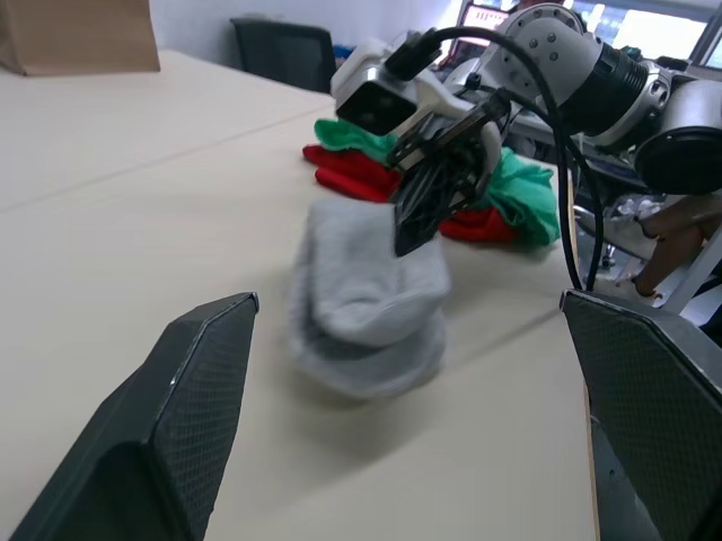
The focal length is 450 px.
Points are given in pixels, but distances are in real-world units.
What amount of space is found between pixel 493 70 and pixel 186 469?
292 mm

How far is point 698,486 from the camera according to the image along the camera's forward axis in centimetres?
6.0

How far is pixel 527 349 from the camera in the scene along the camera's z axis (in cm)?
27.7

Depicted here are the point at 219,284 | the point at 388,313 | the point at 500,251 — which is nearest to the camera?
the point at 388,313

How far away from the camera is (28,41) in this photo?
0.546m

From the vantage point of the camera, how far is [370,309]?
19.8 cm

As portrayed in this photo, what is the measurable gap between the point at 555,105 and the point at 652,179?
105 millimetres

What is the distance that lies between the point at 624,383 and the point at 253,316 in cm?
7.4

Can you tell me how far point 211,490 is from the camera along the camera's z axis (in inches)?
2.75

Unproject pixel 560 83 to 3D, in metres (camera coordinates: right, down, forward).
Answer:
(0.130, -0.121, 0.286)

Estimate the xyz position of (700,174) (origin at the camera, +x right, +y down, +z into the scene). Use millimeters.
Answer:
(228, -64, 293)

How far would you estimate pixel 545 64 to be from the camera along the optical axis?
0.928ft

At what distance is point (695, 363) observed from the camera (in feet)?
0.207

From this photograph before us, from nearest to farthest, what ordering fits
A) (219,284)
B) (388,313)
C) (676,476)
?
(676,476)
(388,313)
(219,284)

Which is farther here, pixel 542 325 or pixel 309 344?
pixel 542 325

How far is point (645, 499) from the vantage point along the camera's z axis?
0.230ft

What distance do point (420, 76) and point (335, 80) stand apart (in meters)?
0.048

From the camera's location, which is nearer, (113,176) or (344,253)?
(344,253)

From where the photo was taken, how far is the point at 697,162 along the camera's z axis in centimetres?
28.7

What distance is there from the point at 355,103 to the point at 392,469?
183 mm

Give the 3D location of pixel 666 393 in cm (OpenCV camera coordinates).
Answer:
(4.6, 1.9, 6.7)

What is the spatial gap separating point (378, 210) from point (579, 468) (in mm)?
162
